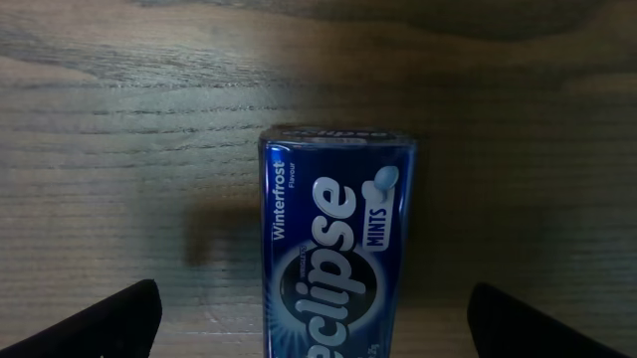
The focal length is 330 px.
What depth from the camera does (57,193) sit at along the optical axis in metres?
0.101

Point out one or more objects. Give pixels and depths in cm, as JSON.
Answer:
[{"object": "blue tin", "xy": [338, 248], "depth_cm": 8.6}, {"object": "table", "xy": [118, 149], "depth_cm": 9.8}]

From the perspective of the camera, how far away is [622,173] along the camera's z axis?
0.107 meters

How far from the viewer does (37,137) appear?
96 millimetres

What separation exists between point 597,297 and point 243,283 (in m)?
0.131

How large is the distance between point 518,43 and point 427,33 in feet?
0.089

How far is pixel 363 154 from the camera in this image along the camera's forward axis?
3.11 inches

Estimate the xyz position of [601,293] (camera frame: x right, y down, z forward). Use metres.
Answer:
(0.106, 0.042, 0.120)

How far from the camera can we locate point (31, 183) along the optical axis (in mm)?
100

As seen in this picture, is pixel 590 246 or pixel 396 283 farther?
pixel 590 246

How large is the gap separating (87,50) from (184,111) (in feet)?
0.100

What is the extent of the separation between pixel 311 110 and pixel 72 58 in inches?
2.70

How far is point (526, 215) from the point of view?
0.110 meters

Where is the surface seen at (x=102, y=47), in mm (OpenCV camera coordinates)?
(-60, -38, 90)

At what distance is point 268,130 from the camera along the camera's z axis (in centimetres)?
9.9

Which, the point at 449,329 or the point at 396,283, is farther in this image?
the point at 449,329

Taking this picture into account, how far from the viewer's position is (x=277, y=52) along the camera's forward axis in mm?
93
